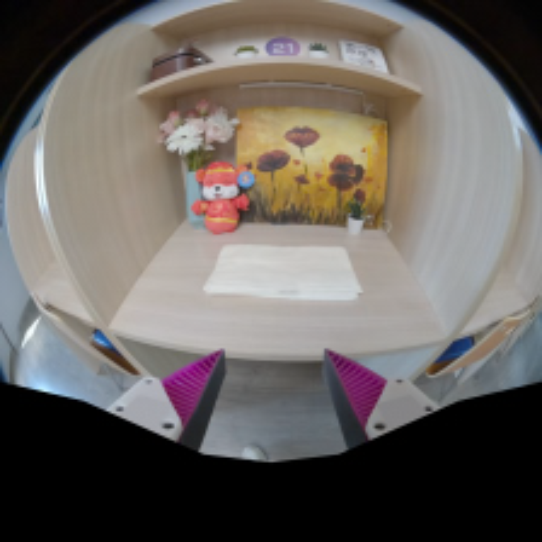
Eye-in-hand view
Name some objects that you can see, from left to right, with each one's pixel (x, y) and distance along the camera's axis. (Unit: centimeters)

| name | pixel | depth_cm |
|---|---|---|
| light blue vase | [192, 189] | 60.5 |
| pink and white flowers | [192, 136] | 48.0 |
| red plush toy | [221, 202] | 60.0 |
| folded white cloth | [240, 269] | 50.3 |
| yellow flower painting | [308, 165] | 59.4 |
| small potted plant | [356, 206] | 60.8 |

